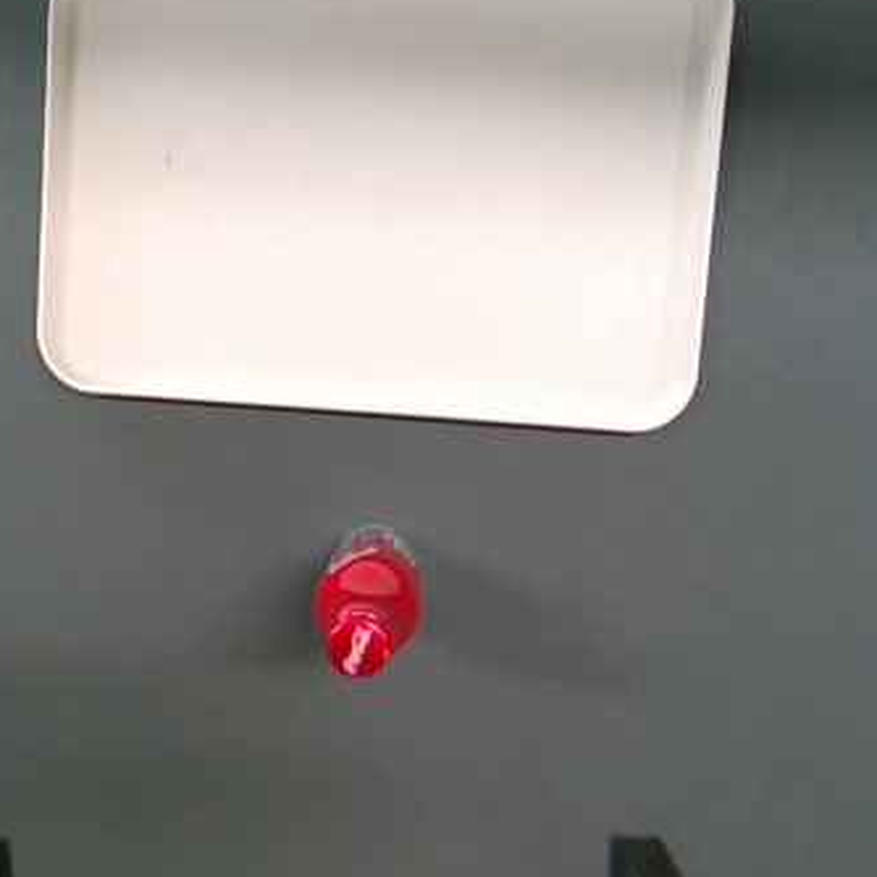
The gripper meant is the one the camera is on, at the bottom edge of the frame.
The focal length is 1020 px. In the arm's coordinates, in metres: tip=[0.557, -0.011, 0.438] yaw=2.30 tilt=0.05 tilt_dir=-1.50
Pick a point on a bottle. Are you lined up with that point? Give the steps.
Bottle: at (371, 584)
Going straight down, the gripper lands at: (377, 538)
Gap right in the picture ≈ -0.001 m
Gap up in the picture ≈ -0.013 m
Picture right, in the arm's axes = (cos(yaw), sin(yaw)) = (cos(2.30), sin(2.30)) = (-0.666, 0.746)
Picture up, in the arm's axes = (-sin(yaw), cos(yaw)) = (-0.746, -0.666)
Move = gap right × picture right + gap up × picture up = -0.001 × (-0.666, 0.746) + (-0.013) × (-0.746, -0.666) = (0.010, 0.008) m
Target = tip + move = (0.557, -0.011) + (0.010, 0.008) = (0.567, -0.003) m
Distance to move = √(0.010² + 0.008²) = 0.013 m
Lined up (within 0.02 m)? 0.013 < 0.02, so yes
